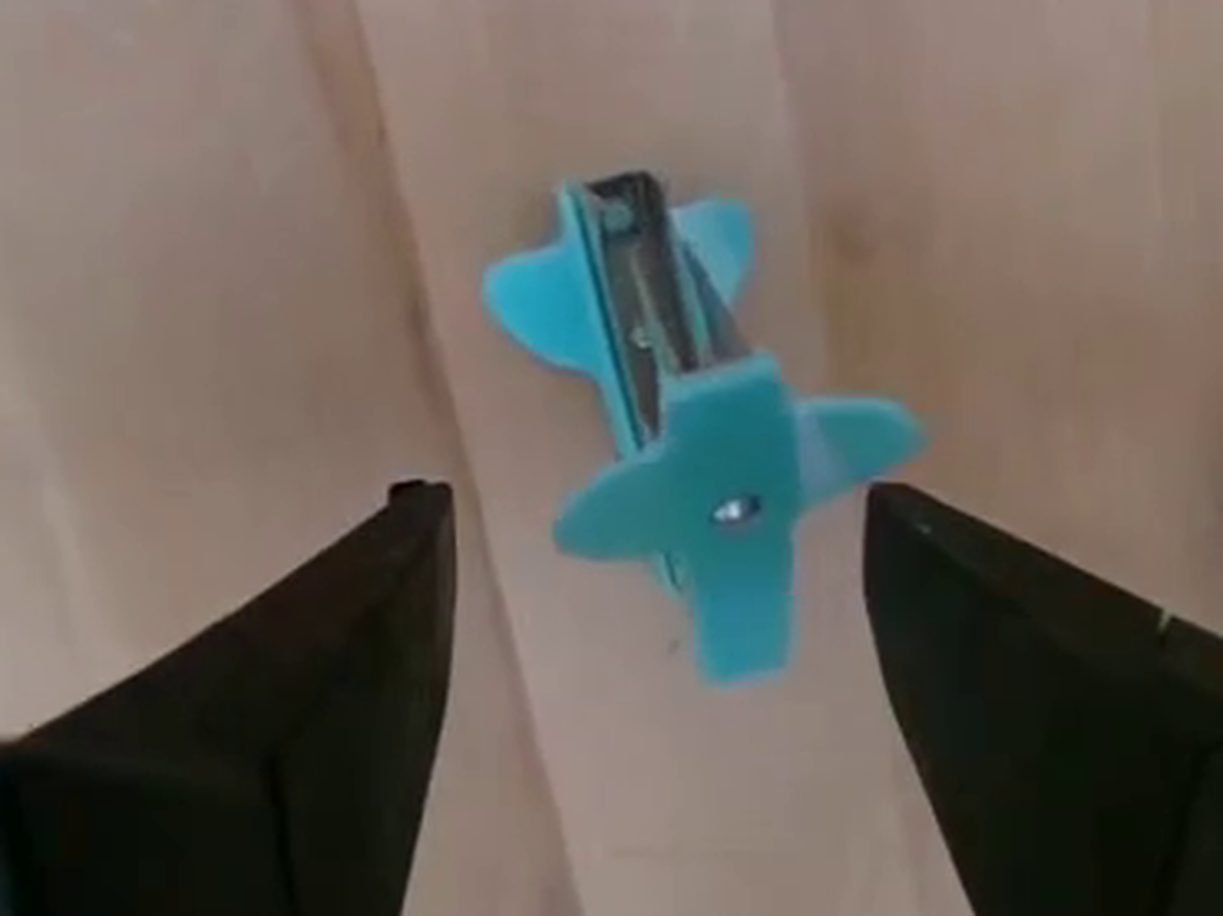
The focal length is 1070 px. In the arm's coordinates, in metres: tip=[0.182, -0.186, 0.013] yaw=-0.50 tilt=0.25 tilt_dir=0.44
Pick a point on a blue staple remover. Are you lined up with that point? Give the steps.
Blue staple remover: at (685, 424)
Going straight down, the gripper lands at: (669, 540)
Offset right in the picture ≈ -0.003 m
Offset up in the picture ≈ 0.016 m
Picture right, in the arm's axes = (cos(yaw), sin(yaw)) = (cos(-0.50), sin(-0.50)) = (0.878, -0.479)
Picture up, in the arm's axes = (-sin(yaw), cos(yaw)) = (0.479, 0.878)
Move = offset right × picture right + offset up × picture up = -0.003 × (0.878, -0.479) + 0.016 × (0.479, 0.878) = (0.005, 0.015) m
Goal = tip + move = (0.182, -0.186) + (0.005, 0.015) = (0.187, -0.171) m
Distance to move = √(0.005² + 0.015²) = 0.016 m
Lined up (within 0.02 m)? 0.016 < 0.02, so yes
